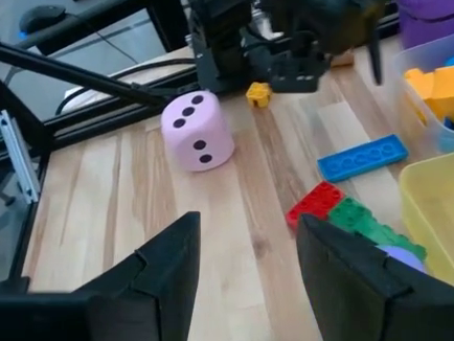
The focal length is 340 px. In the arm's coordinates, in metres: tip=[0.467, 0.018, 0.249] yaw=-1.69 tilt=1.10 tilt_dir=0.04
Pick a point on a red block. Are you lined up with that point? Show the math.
Red block: pixel (325, 196)
Spot straight below the gripper: below the image
Gap right in the image ≈ 0.041 m
Gap up in the image ≈ 0.166 m
Image right, in the arm's axes = (cos(yaw), sin(yaw)) = (cos(-1.69), sin(-1.69)) = (-0.119, -0.993)
Image up, in the arm's axes = (-sin(yaw), cos(yaw)) = (0.993, -0.119)
Move = gap right × image right + gap up × image up = 0.041 × (-0.119, -0.993) + 0.166 × (0.993, -0.119) = (0.160, -0.060) m
Goal = tip + move = (0.467, 0.018) + (0.160, -0.060) = (0.627, -0.042) m
Distance to move = √(0.160² + (-0.060)²) = 0.171 m
Lined up (within 0.02 m)? 0.171 ≥ 0.02, so no
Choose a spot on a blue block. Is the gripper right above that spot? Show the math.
Blue block: pixel (381, 152)
Spot straight below the gripper: below the image
Gap right in the image ≈ 0.115 m
Gap up in the image ≈ 0.217 m
Image right, in the arm's axes = (cos(yaw), sin(yaw)) = (cos(-1.69), sin(-1.69)) = (-0.119, -0.993)
Image up, in the arm's axes = (-sin(yaw), cos(yaw)) = (0.993, -0.119)
Move = gap right × image right + gap up × image up = 0.115 × (-0.119, -0.993) + 0.217 × (0.993, -0.119) = (0.202, -0.140) m
Goal = tip + move = (0.467, 0.018) + (0.202, -0.140) = (0.669, -0.122) m
Distance to move = √(0.202² + (-0.140)²) = 0.246 m
Lined up (within 0.02 m)? 0.246 ≥ 0.02, so no
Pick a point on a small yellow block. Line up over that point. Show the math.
Small yellow block: pixel (257, 94)
Spot straight below the gripper: below the image
Gap right in the image ≈ -0.019 m
Gap up in the image ≈ 0.359 m
Image right, in the arm's axes = (cos(yaw), sin(yaw)) = (cos(-1.69), sin(-1.69)) = (-0.119, -0.993)
Image up, in the arm's axes = (-sin(yaw), cos(yaw)) = (0.993, -0.119)
Move = gap right × image right + gap up × image up = -0.019 × (-0.119, -0.993) + 0.359 × (0.993, -0.119) = (0.359, -0.024) m
Goal = tip + move = (0.467, 0.018) + (0.359, -0.024) = (0.826, -0.006) m
Distance to move = √(0.359² + (-0.024)²) = 0.360 m
Already lined up (within 0.02 m)? 0.360 ≥ 0.02, so no
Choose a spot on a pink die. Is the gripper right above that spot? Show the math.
Pink die: pixel (195, 129)
Spot straight below the gripper: below the image
Gap right in the image ≈ -0.094 m
Gap up in the image ≈ 0.254 m
Image right, in the arm's axes = (cos(yaw), sin(yaw)) = (cos(-1.69), sin(-1.69)) = (-0.119, -0.993)
Image up, in the arm's axes = (-sin(yaw), cos(yaw)) = (0.993, -0.119)
Move = gap right × image right + gap up × image up = -0.094 × (-0.119, -0.993) + 0.254 × (0.993, -0.119) = (0.263, 0.063) m
Goal = tip + move = (0.467, 0.018) + (0.263, 0.063) = (0.730, 0.081) m
Distance to move = √(0.263² + 0.063²) = 0.270 m
Lined up (within 0.02 m)? 0.270 ≥ 0.02, so no
